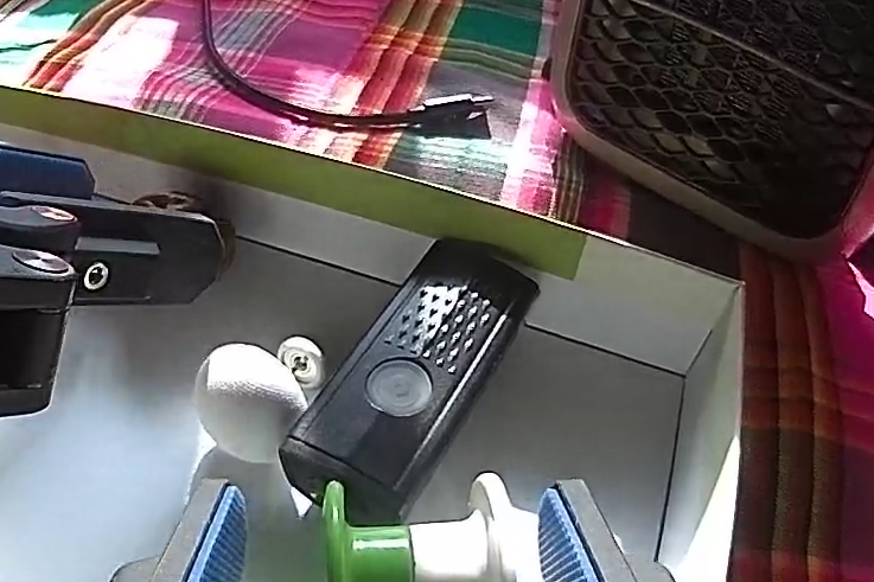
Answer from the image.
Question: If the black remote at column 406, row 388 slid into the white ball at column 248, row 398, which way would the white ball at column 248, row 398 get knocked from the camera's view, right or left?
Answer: left

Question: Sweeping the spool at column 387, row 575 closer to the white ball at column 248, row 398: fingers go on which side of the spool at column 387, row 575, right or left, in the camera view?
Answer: right

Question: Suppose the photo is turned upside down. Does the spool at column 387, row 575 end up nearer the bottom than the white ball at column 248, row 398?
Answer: no

